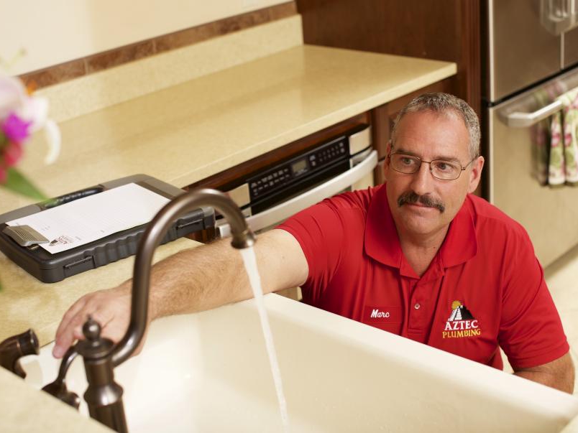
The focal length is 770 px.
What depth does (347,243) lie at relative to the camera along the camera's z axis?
5.30 ft

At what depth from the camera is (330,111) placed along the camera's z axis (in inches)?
83.6

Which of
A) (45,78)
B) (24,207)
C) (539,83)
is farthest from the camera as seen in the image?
(539,83)

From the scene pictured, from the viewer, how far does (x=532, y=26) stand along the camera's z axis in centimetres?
255

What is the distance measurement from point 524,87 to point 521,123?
15 centimetres

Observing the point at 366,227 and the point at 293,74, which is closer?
the point at 366,227

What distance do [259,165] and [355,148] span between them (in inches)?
13.7

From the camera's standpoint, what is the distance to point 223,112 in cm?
223

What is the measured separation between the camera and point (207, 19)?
2629 mm

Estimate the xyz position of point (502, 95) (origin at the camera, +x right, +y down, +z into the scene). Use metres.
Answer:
(0.71, -0.40, 2.55)

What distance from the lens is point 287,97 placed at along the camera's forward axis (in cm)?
230

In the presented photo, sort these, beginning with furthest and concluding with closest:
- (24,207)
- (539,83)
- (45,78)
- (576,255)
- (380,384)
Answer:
(576,255)
(539,83)
(45,78)
(24,207)
(380,384)

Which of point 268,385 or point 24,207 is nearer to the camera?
point 268,385

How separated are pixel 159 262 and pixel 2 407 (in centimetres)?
53

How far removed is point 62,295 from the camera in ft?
4.39

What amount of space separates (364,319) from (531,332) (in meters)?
0.34

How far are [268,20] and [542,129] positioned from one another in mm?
1054

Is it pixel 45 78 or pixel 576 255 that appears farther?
pixel 576 255

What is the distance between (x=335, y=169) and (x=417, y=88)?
0.41 meters

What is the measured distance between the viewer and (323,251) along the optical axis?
158cm

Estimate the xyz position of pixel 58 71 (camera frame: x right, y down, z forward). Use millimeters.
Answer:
(-675, -426, 2272)

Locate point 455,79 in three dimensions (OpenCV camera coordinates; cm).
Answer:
(54, -44, 249)

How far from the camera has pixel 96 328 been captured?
0.84 m
